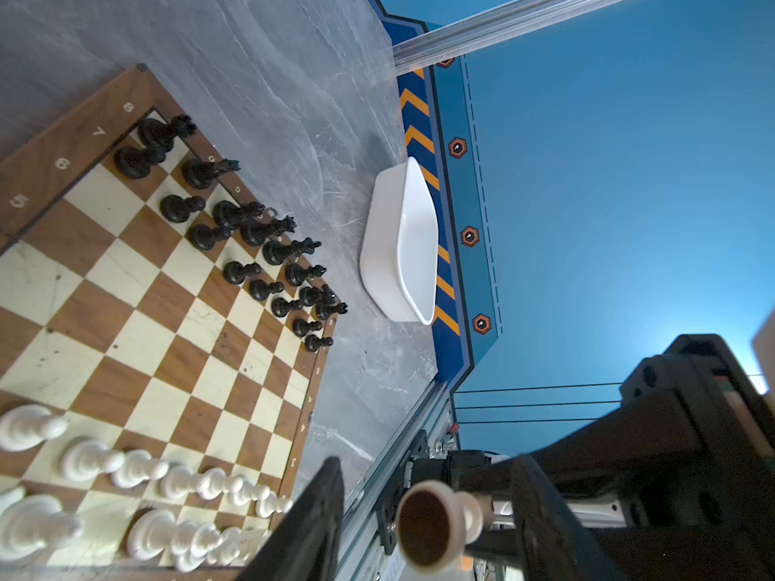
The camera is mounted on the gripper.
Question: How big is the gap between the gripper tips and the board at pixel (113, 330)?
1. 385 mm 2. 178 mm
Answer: 2

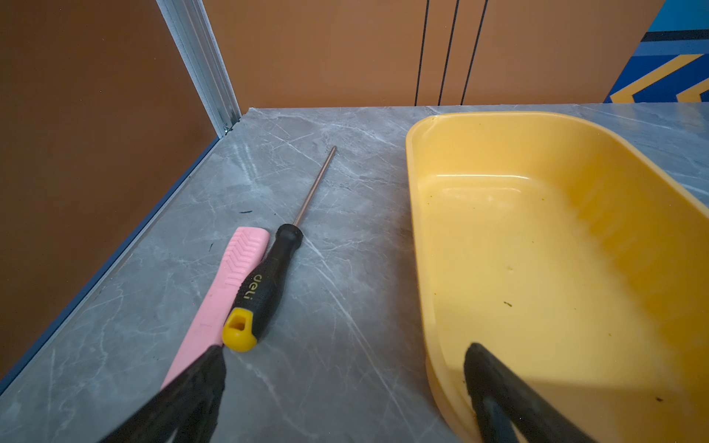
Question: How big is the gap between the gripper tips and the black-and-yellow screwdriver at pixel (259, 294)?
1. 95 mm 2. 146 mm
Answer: 1

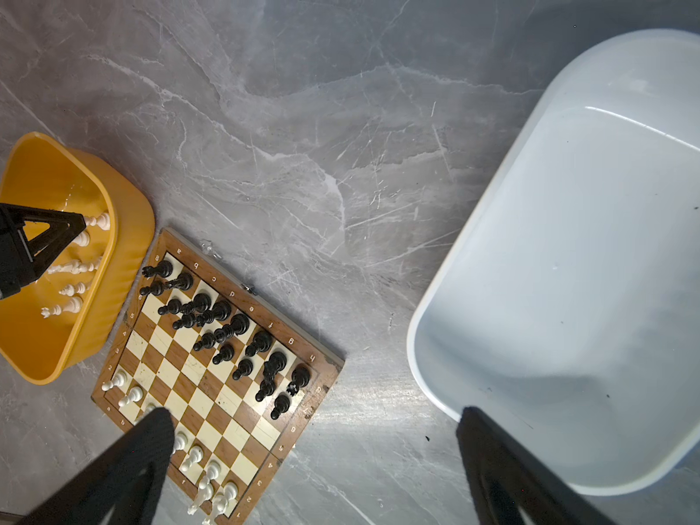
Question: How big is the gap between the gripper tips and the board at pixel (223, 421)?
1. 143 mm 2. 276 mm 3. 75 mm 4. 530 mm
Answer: 2

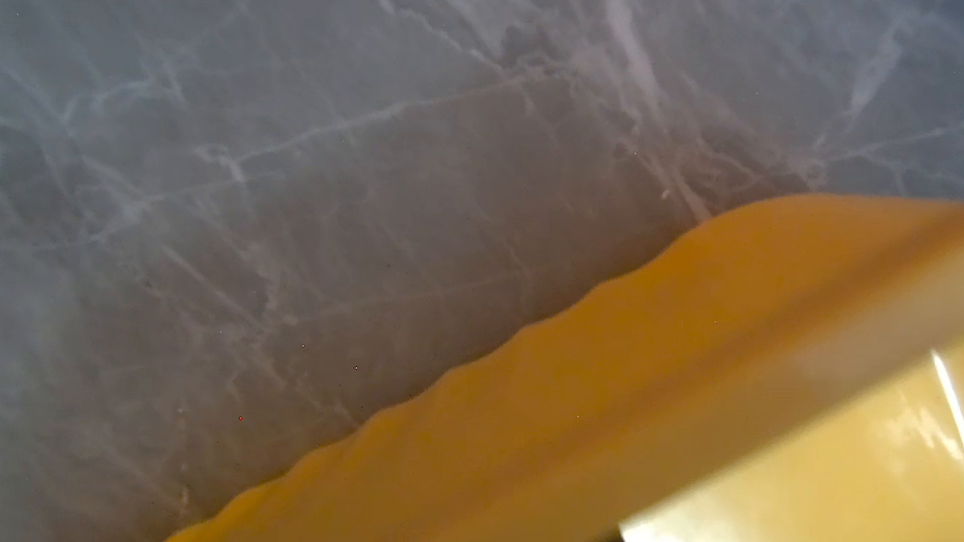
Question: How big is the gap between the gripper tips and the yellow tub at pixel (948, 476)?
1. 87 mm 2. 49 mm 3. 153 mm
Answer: 1

